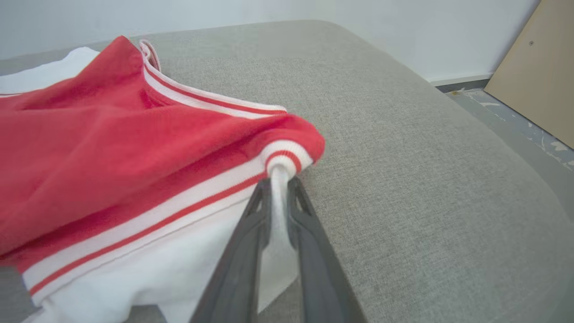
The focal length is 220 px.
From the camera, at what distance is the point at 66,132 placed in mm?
141

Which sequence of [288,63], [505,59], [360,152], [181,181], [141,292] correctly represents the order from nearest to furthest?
1. [141,292]
2. [181,181]
3. [360,152]
4. [288,63]
5. [505,59]

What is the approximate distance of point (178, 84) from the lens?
0.17 metres

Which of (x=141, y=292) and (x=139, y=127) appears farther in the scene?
(x=139, y=127)

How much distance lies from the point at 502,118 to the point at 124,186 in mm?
1083

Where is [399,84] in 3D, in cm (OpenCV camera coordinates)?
(11.7, -9.8, 22.8)

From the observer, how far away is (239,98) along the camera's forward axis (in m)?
0.19

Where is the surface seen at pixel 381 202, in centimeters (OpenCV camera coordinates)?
(5.8, 1.6, 13.6)

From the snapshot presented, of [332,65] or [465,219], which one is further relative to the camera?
[332,65]

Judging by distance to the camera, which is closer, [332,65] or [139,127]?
[139,127]

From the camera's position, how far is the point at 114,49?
19.5 cm

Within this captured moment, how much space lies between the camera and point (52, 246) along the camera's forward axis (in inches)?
4.16

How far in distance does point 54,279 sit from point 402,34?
32.15 inches

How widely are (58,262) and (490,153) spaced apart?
0.29 metres

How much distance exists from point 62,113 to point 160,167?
96 mm

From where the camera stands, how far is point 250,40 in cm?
29.1

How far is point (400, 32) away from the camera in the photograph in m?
0.61

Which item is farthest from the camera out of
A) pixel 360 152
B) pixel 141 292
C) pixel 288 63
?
pixel 288 63

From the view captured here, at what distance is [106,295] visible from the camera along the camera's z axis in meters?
0.09

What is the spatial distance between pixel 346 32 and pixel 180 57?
10.23 inches

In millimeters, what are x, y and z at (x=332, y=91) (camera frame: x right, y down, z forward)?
(43, -83, 211)

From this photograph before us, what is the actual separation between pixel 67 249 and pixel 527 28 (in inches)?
50.36

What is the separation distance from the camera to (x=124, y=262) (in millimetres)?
101
